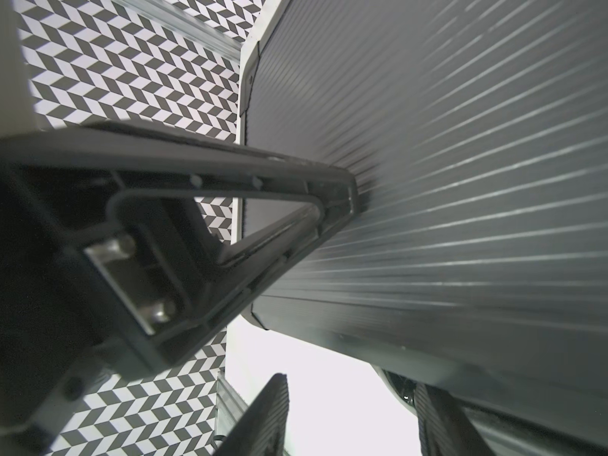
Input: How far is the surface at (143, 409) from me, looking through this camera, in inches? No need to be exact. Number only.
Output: 21
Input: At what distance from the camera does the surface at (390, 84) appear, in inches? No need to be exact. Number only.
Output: 4
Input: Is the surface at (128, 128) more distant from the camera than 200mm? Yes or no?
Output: No
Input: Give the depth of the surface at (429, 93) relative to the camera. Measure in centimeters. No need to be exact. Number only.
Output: 8
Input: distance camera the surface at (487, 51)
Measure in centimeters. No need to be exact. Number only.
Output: 7
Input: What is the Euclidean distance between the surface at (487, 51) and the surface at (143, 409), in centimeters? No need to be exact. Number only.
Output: 71
